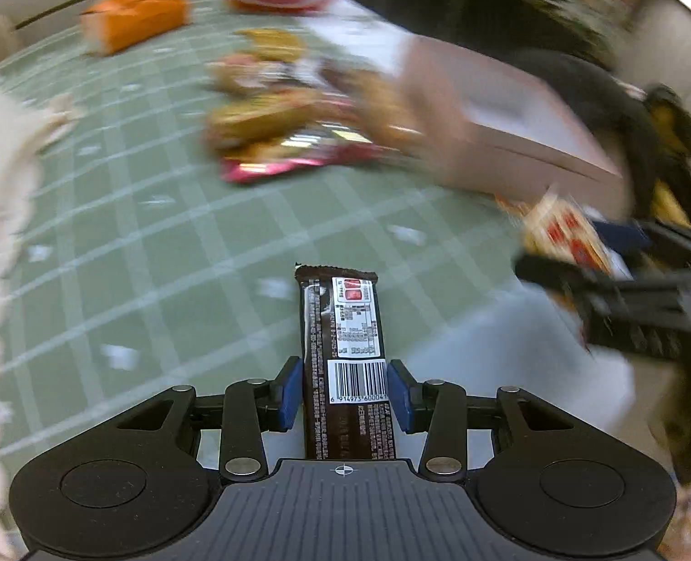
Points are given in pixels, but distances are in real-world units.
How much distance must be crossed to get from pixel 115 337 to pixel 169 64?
332mm

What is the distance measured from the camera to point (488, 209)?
0.273 meters

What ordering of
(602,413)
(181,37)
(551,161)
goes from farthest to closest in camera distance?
(181,37) > (551,161) > (602,413)

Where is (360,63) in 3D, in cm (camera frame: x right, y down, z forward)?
(2.0, -27.7, 37.1)

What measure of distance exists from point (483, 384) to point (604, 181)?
0.837ft

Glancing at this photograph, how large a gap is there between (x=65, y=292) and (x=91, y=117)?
0.664 feet

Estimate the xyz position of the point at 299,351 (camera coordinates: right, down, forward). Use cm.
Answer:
(-2.4, 3.8, 17.9)

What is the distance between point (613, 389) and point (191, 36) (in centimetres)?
63.9

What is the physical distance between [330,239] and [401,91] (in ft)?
0.796

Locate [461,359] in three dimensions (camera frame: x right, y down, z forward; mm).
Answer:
(71, 48, 197)

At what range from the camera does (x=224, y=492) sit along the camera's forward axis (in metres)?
0.050

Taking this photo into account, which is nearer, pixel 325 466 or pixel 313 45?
pixel 325 466

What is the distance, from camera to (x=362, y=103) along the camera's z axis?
275mm

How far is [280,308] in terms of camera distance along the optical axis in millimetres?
189

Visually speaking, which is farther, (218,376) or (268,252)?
(268,252)

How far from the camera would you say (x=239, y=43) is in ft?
1.160

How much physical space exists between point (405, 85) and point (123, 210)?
12.32 inches

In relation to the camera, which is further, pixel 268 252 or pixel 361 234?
pixel 361 234

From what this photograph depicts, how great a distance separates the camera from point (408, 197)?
255mm

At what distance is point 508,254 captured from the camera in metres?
0.251

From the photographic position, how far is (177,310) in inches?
6.84

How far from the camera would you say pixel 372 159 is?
26.2cm

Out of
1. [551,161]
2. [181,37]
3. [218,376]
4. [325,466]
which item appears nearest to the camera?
[325,466]
